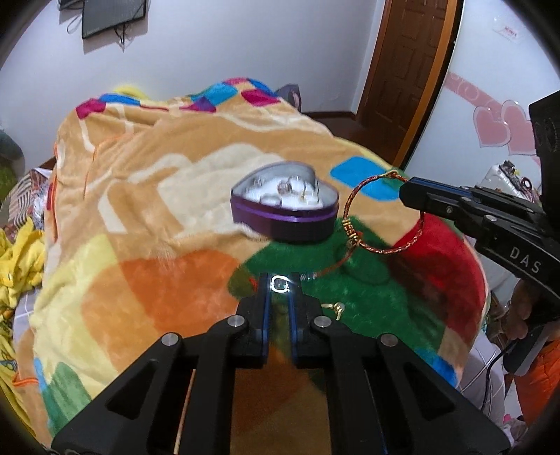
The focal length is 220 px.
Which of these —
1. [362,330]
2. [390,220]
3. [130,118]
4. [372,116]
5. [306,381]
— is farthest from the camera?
[372,116]

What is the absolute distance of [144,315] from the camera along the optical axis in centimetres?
10.5

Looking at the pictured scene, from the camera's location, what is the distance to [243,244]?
0.625 feet

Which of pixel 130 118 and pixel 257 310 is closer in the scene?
pixel 257 310

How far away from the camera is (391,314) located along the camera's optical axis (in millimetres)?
148

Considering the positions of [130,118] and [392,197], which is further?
[130,118]

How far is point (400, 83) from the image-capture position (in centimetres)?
131.7

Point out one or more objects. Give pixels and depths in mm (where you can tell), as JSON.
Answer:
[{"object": "gold ring", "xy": [335, 308]}, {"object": "purple heart-shaped tin", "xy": [285, 213], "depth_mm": 175}, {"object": "small silver ring", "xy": [280, 282]}]

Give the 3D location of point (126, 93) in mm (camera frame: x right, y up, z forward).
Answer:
(-915, 779, 844)

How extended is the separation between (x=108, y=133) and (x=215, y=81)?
1075 mm

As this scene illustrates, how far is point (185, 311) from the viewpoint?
0.118 metres

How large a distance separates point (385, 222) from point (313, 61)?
1742 mm

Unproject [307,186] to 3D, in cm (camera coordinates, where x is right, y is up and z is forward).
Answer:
(2.8, 4.2, 22.3)

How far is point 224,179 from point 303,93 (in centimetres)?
169.8

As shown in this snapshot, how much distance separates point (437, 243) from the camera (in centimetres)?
20.0

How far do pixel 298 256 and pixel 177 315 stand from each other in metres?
0.111

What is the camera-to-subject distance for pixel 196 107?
1.952 feet

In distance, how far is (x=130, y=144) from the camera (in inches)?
13.11
